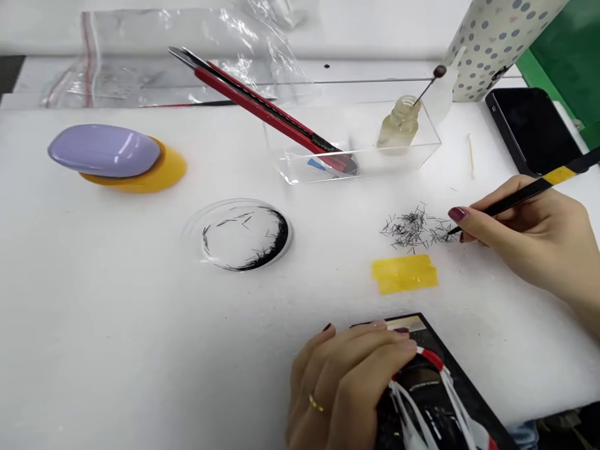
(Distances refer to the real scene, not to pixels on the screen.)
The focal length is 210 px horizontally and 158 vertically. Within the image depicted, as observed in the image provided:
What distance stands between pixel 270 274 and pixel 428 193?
166mm

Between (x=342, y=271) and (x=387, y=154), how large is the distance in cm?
13.9

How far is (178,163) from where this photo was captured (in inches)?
8.97

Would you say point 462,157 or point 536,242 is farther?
point 462,157

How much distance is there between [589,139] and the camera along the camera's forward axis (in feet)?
0.478

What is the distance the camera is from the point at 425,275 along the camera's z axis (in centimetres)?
15.3

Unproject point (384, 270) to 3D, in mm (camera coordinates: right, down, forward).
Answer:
(68, 51, 161)

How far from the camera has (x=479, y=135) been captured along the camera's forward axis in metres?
0.172

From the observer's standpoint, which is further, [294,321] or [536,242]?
[294,321]

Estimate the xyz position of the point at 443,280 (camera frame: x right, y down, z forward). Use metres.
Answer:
(0.118, 0.063, 0.149)

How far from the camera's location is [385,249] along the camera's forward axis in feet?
0.540

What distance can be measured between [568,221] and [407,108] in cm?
13.9

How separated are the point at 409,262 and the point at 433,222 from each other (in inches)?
2.11

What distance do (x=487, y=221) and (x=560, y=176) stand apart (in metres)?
0.055

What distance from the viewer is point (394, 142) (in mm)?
142

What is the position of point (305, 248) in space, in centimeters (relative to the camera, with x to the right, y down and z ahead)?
(0.6, 2.6, 18.0)

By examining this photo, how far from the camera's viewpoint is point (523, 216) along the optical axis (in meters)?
0.108

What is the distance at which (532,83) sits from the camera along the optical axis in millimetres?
196

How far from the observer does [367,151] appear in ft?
0.555

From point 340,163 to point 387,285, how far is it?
0.142m
